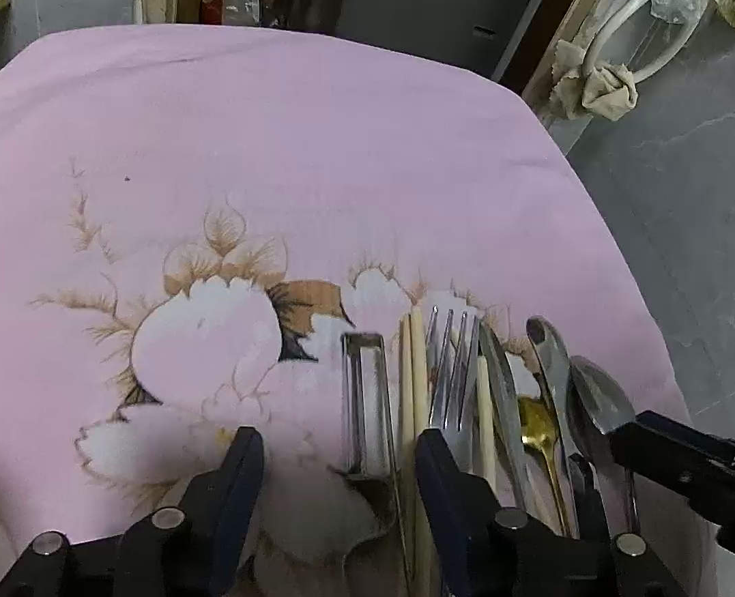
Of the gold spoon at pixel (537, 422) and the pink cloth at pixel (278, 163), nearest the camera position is the gold spoon.
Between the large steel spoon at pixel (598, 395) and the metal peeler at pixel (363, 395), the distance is 4.3 in.
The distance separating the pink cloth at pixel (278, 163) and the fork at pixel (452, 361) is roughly 4.8 in.
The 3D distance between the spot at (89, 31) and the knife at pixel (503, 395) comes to 15.4 in.
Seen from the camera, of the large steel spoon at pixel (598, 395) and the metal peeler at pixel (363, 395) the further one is the large steel spoon.
